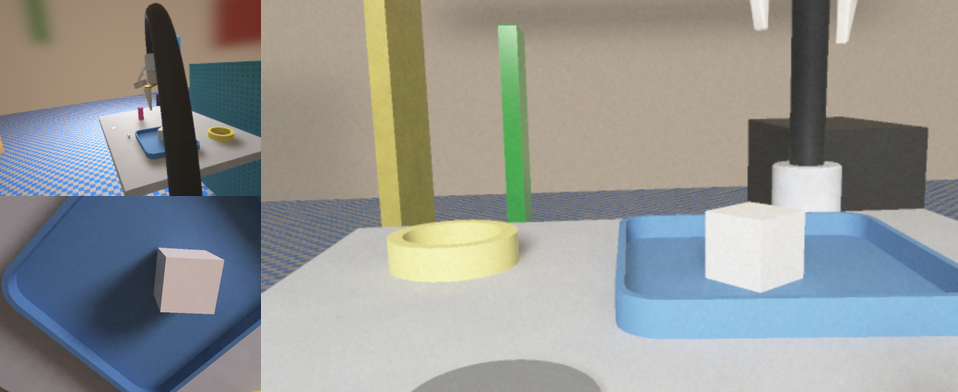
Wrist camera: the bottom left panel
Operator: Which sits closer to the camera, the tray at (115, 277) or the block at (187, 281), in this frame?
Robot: The block
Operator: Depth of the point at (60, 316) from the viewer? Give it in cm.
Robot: 25.3 centimetres
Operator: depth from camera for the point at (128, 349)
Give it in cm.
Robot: 26.9 centimetres
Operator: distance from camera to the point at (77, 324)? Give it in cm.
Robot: 25.7 centimetres
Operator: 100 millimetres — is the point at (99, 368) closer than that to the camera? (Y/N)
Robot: N
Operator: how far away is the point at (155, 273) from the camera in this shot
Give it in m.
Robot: 0.242 metres
